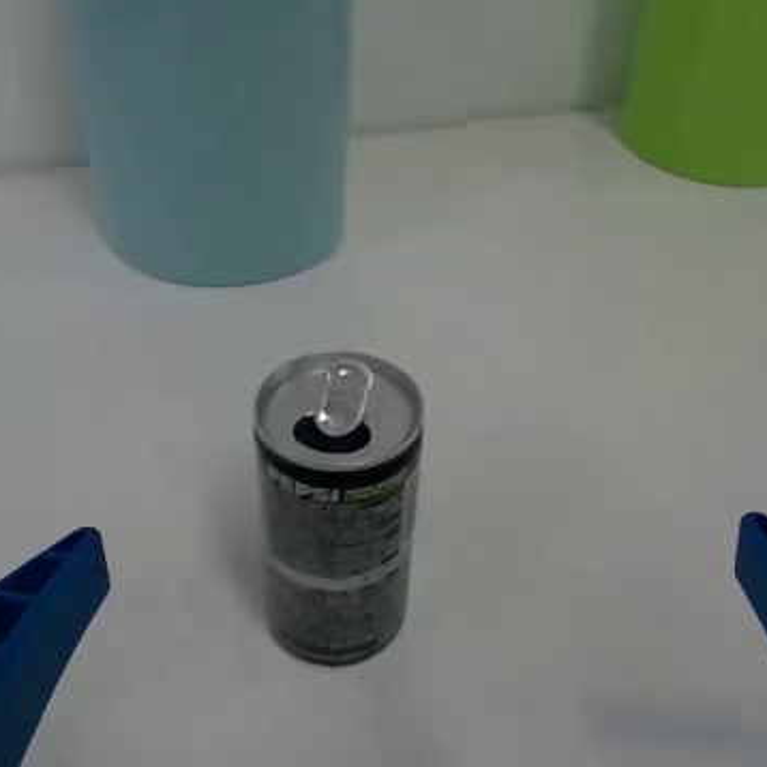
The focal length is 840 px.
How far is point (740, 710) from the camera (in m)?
0.281
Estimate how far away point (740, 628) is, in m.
0.307
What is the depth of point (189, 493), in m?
0.347
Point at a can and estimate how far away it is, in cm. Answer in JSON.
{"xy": [339, 508], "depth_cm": 24.4}
